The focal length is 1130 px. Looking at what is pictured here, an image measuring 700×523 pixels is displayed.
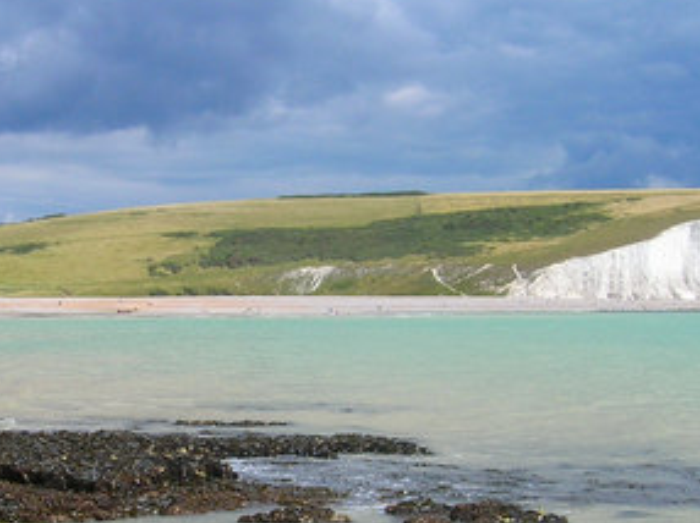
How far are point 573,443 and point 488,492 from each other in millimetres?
6759

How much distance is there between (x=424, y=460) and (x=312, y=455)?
7.27 feet

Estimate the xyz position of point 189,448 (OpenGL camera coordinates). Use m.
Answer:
(-3.09, -3.63, -21.57)

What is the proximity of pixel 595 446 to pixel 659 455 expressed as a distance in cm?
148

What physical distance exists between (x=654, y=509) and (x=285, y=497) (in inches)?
226

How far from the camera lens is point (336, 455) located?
22.7 meters

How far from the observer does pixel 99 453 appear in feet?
65.6

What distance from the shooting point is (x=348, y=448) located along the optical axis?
2341 cm

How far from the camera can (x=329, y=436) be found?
996 inches

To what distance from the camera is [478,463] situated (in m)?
22.4

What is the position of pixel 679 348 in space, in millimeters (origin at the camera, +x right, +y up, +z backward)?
(17353, -4767, -63127)

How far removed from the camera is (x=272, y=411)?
30271mm

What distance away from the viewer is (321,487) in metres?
19.1

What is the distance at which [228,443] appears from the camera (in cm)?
2301

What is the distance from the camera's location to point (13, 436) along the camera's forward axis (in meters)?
21.6

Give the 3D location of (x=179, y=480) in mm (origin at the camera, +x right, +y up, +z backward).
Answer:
(-2840, -3685, -18660)
